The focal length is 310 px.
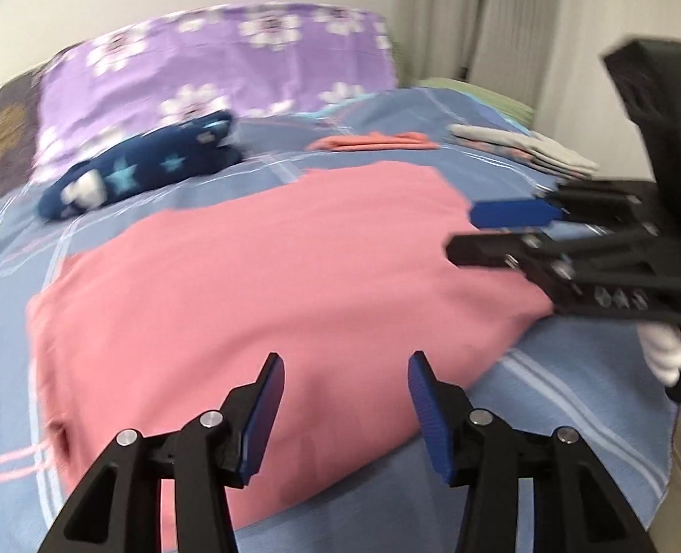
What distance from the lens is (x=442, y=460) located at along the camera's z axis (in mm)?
67

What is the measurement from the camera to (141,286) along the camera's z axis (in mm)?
198

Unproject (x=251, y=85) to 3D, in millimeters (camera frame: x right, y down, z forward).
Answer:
(-316, -672, 891)

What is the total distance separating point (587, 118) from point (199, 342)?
51.77 inches

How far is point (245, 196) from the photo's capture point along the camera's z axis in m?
0.317

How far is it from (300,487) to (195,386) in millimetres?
78

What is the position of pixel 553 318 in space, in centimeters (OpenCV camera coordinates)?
(17.6, 3.4, 20.6)

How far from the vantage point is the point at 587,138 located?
77.6 cm

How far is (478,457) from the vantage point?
0.202 feet

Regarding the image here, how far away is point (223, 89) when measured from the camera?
2.790ft

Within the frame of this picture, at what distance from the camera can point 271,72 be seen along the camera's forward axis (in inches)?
35.97

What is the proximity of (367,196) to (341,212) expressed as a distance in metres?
0.043

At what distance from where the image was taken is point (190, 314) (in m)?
0.184

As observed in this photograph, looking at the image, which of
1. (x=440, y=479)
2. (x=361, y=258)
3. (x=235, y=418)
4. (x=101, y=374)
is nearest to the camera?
(x=235, y=418)

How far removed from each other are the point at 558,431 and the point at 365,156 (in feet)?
1.426

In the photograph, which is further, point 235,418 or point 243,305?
point 243,305

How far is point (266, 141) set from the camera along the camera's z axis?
0.628 meters

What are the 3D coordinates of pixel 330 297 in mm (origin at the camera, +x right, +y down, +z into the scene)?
(-7, 14, 205)

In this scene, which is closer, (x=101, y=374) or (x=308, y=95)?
(x=101, y=374)

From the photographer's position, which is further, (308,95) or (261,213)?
(308,95)

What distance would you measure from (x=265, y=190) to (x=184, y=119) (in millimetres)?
765

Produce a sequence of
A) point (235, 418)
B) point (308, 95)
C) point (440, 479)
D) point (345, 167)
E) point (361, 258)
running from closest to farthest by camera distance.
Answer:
1. point (235, 418)
2. point (440, 479)
3. point (361, 258)
4. point (345, 167)
5. point (308, 95)

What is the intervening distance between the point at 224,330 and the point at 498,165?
1.495ft
